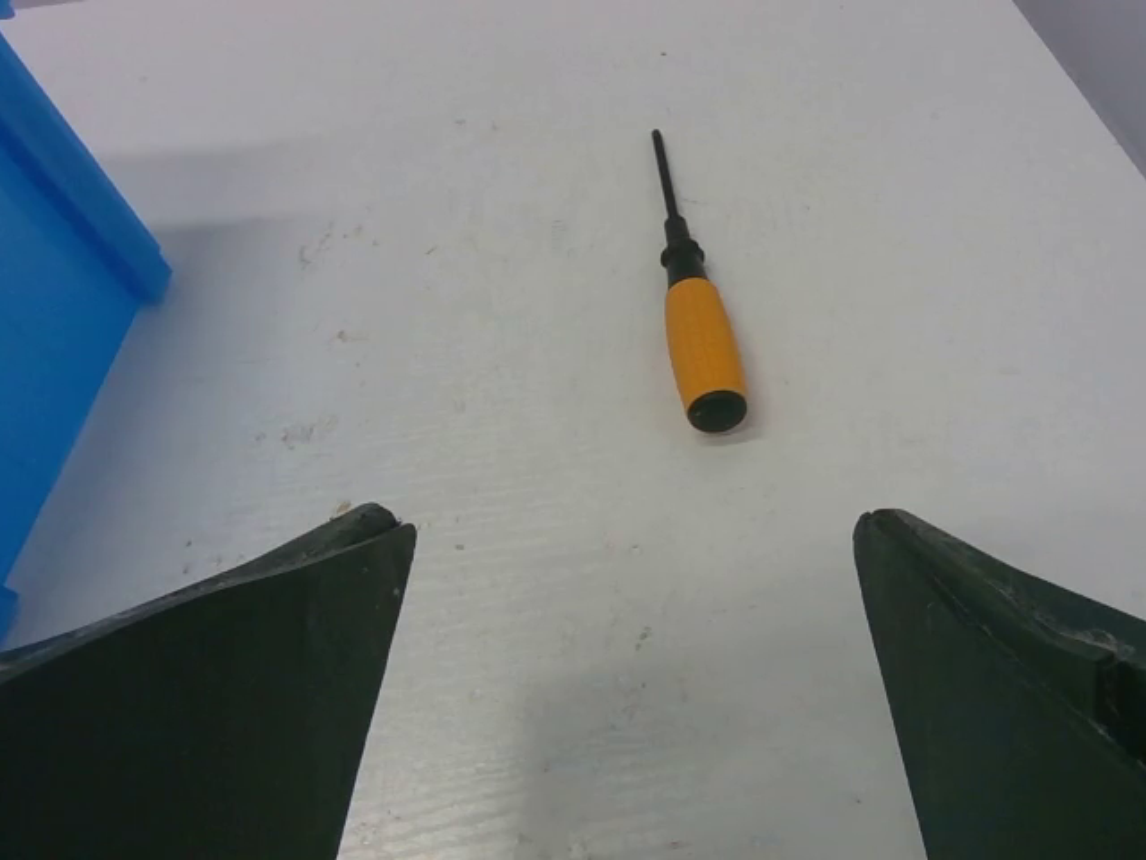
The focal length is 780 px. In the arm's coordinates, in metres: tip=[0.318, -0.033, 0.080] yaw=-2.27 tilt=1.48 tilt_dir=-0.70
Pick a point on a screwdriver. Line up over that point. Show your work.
Screwdriver: at (701, 341)
Going straight down, the gripper lands at: (655, 658)
Error right in the picture ≈ 0.017 m
Error up in the picture ≈ 0.094 m
Picture right, in the arm's axes = (cos(yaw), sin(yaw)) = (cos(-2.27), sin(-2.27)) = (-0.644, -0.765)
Picture up, in the arm's axes = (-sin(yaw), cos(yaw)) = (0.765, -0.644)
Move = error right × picture right + error up × picture up = 0.017 × (-0.644, -0.765) + 0.094 × (0.765, -0.644) = (0.061, -0.074) m
New position = tip + move = (0.318, -0.033) + (0.061, -0.074) = (0.379, -0.107) m
Distance to move = √(0.061² + (-0.074)²) = 0.096 m
Lined up before moving (within 0.02 m)? 0.096 ≥ 0.02, so no
